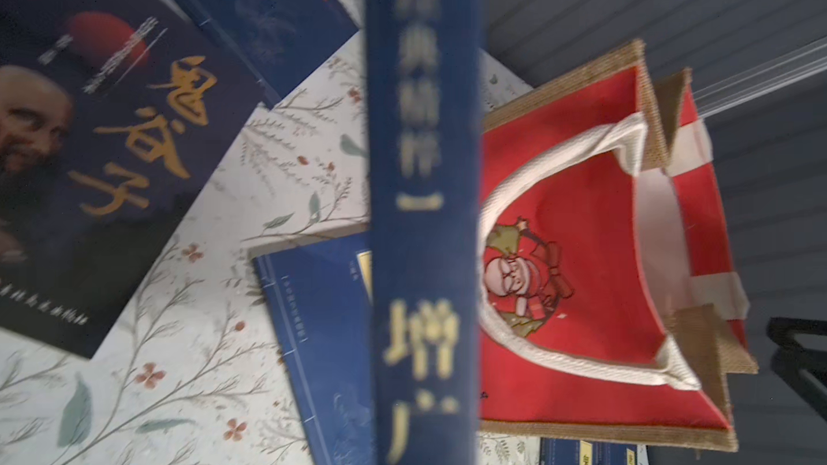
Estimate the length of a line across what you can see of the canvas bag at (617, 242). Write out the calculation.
Real size ≈ 24.9 cm
Endpoints: (617, 50), (617, 441)
Size in pixels = 441 − 50 = 391 px
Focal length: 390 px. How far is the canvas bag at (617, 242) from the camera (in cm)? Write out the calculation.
Distance from the camera = focal length × real size ÷ size in pixels = 390 × 24.9 ÷ 391 = 24.8 cm
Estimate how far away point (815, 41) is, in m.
0.61
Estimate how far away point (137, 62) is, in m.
0.24
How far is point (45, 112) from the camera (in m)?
0.21
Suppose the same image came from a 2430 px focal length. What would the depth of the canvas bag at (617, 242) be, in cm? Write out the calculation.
Distance from the camera = focal length × real size ÷ size in pixels = 2430 × 24.9 ÷ 391 = 154.7 cm
